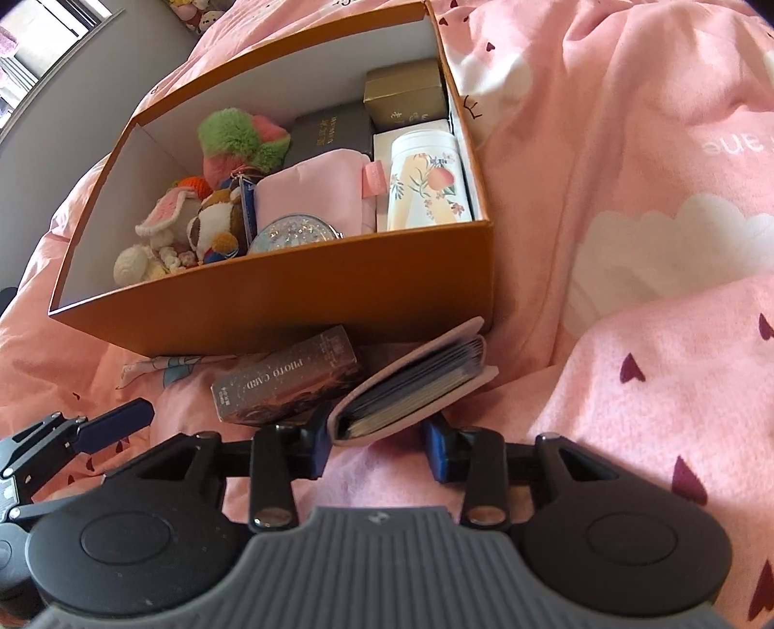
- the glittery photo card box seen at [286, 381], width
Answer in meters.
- 0.036 meters
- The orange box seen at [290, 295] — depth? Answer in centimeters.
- 16.0 centimeters
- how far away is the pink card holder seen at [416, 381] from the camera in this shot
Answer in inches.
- 4.7 inches
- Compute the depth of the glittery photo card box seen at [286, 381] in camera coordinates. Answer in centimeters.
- 18.8 centimeters
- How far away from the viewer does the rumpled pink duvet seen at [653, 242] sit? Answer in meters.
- 0.163 meters
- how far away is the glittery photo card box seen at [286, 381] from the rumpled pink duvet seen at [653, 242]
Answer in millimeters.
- 225 millimeters
